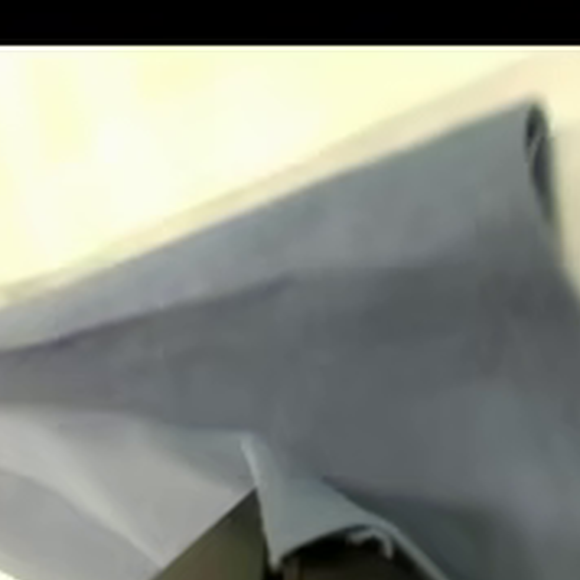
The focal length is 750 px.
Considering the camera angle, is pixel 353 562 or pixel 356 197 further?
pixel 356 197

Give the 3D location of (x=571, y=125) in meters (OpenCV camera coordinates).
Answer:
(0.060, -0.035, 0.164)

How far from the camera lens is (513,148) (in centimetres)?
17.3

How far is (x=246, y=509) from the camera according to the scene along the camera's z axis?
169 millimetres

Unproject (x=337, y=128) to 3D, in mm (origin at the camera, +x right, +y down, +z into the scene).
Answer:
(13, -44, 211)

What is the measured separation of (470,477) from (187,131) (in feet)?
0.48

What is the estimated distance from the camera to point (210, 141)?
25.1cm

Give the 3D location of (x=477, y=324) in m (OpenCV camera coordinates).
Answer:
(0.047, 0.009, 0.190)

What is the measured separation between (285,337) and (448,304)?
0.06 meters

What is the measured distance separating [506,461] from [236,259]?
0.11 m

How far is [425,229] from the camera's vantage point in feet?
0.63

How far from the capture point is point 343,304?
21.6 centimetres

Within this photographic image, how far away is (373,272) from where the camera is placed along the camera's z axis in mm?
206

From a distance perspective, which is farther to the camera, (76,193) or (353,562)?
(76,193)

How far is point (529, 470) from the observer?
0.19 m

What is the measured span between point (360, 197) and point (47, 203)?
0.19 meters

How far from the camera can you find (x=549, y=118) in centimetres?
16.7

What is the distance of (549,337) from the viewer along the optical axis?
0.581 feet

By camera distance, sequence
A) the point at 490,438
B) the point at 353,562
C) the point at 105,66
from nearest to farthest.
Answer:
the point at 353,562, the point at 490,438, the point at 105,66

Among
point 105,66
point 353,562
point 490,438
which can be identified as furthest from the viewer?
point 105,66

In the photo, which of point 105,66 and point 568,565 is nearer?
point 568,565

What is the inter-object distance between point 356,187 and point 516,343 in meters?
0.06

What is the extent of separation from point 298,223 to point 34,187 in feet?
0.57
